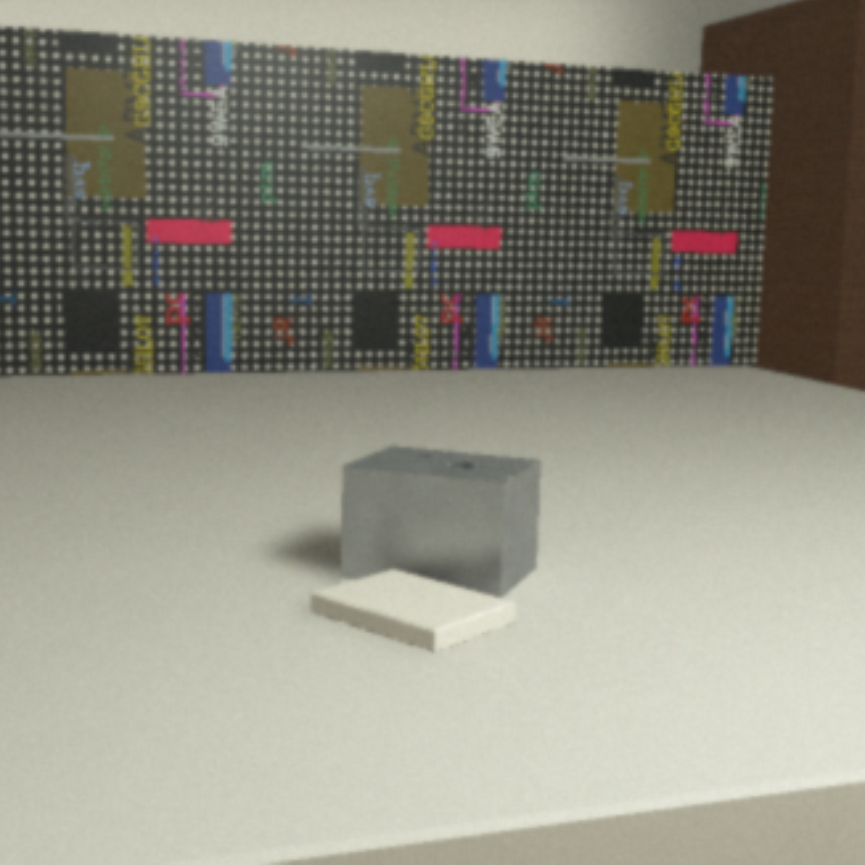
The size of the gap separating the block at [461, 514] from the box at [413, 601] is 0.4 cm.
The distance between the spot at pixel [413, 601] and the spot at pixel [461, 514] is 4.5 cm.
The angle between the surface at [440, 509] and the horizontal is 90°.
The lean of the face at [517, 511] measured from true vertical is 0°.
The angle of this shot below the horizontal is 10°.
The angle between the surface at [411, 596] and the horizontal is 0°.
